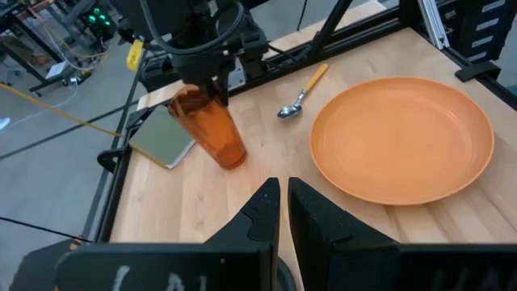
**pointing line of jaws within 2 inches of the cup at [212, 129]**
No.

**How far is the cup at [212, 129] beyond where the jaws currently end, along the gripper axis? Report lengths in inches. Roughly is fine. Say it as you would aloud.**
Twelve inches.

